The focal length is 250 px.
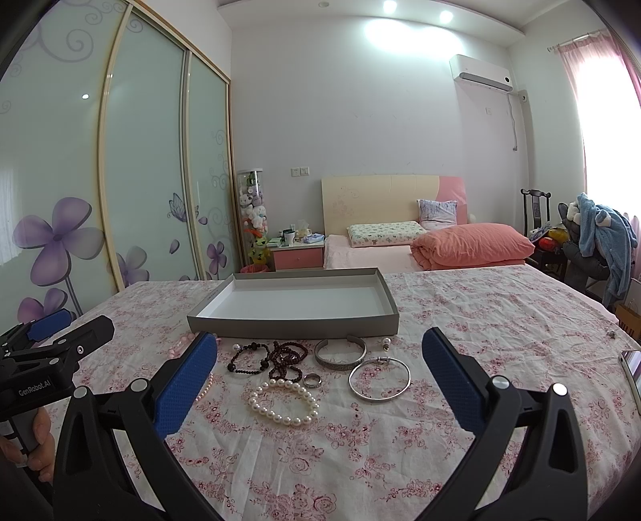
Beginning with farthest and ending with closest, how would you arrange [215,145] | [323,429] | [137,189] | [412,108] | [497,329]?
[412,108]
[215,145]
[137,189]
[497,329]
[323,429]

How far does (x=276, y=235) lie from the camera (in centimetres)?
249.3

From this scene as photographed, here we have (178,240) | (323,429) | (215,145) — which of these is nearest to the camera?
(323,429)

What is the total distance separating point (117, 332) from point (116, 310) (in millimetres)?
128

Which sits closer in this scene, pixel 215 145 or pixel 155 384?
pixel 155 384

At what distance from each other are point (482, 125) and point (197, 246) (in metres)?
3.11

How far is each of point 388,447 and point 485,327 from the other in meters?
0.25

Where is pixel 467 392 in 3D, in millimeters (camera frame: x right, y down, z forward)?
(49, 44, 63)

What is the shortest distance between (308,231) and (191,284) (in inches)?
70.53

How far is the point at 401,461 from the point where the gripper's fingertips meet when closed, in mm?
148

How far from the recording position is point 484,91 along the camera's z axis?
6.266 ft

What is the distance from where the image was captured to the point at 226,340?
34.7cm

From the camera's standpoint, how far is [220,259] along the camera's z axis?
2.02 metres

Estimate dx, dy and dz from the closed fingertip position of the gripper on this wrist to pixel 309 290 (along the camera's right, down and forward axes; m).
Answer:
(-0.023, 0.027, 0.381)

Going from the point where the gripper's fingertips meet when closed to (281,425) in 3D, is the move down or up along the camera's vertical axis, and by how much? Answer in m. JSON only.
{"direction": "down", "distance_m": 0.123}

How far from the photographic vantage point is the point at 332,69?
2.00 metres

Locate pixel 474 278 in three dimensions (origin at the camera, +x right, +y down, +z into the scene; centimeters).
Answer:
(35.8, 4.2, 49.5)

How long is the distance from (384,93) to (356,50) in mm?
613

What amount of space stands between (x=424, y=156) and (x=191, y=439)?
8.735 ft

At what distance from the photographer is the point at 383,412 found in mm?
205

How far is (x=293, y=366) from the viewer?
0.28 metres

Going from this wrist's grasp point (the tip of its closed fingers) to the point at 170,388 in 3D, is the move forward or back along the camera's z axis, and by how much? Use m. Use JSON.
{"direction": "back", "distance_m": 0.065}

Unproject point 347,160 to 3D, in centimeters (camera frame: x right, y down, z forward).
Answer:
(27.1, -96.7, 226.7)

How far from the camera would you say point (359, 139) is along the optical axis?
2203mm

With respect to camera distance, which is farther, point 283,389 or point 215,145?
point 215,145

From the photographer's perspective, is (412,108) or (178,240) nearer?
(178,240)

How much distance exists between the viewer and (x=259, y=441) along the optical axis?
0.584 ft
